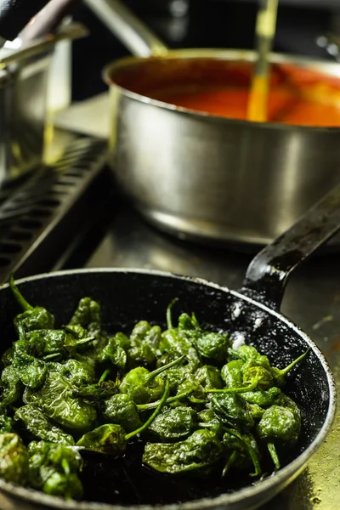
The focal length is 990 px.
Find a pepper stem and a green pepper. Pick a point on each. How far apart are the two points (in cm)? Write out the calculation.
Pepper stem: at (153, 414), depth ~ 71.2 cm
Green pepper: at (116, 433), depth ~ 70.9 cm
Difference in the image plane ~ 2.9 cm
Depth difference = 71.2 - 70.9 = 0.3 cm
Distance = sqrt(difference in the image plane**2 + depth difference**2) = sqrt(2.9**2 + 0.3**2) = 2.9 cm
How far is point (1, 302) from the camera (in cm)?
80.5
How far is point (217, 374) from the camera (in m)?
0.788
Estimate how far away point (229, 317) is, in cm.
86.2
